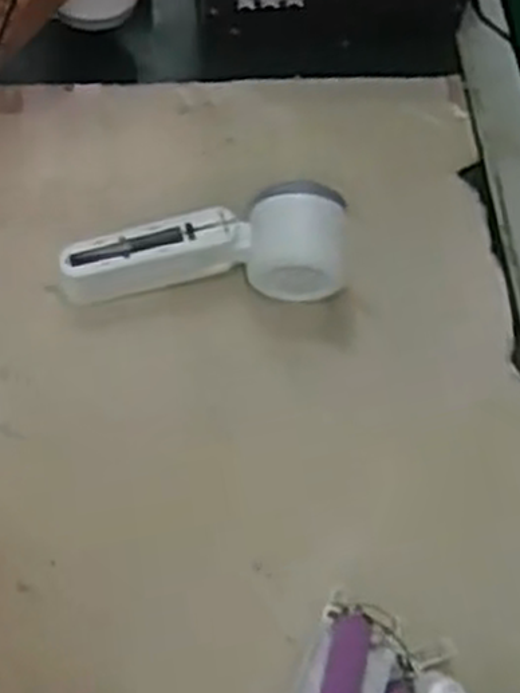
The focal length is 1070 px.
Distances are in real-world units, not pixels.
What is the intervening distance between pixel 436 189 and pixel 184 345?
7.38 inches

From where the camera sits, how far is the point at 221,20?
2.286 feet

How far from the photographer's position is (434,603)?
1.891 feet

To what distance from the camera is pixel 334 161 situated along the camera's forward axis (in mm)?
670

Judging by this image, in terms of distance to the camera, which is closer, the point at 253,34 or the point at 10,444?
the point at 10,444

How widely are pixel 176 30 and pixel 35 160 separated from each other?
0.578 ft

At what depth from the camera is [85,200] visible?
0.661m

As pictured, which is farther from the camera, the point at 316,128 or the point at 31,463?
the point at 316,128

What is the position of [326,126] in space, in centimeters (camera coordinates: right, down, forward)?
(4.3, -14.3, 68.9)

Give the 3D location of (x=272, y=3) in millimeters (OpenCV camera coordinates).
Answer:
(9, -225, 687)

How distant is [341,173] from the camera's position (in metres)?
0.665

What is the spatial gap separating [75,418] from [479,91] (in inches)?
13.61

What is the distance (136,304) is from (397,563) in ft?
0.673

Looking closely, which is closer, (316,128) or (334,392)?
(334,392)

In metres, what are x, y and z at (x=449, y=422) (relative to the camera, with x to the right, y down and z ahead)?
(0.105, 0.041, 0.612)

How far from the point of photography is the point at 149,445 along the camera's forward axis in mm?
602

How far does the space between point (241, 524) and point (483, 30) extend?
37.1cm

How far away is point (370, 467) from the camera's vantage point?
0.603 metres

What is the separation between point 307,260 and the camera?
61.1cm

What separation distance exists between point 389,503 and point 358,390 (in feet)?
0.212

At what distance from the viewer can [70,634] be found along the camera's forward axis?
55.5 cm
